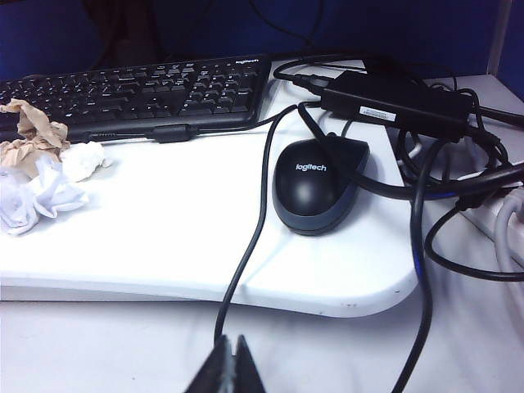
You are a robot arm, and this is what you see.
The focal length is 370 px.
Measured at the fingertips, my distance to the black mouse is 14.1 cm.
